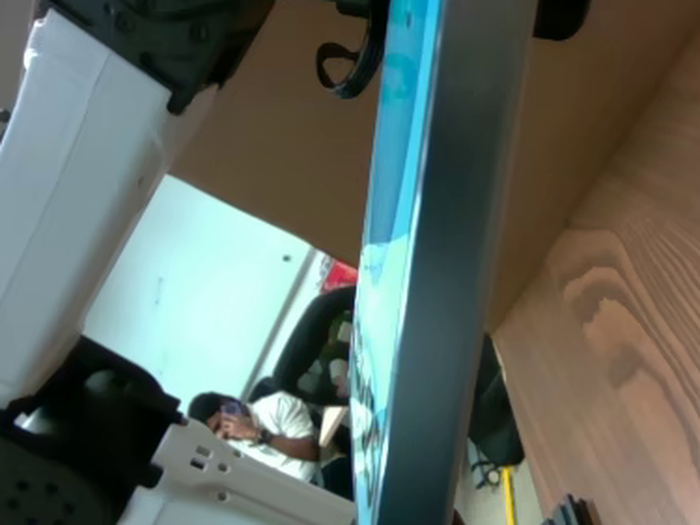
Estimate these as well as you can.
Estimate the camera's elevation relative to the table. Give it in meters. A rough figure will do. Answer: About 0.34 m
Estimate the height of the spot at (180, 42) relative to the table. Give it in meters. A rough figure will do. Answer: About 0.40 m
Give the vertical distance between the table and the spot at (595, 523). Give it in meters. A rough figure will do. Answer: About 0.00 m
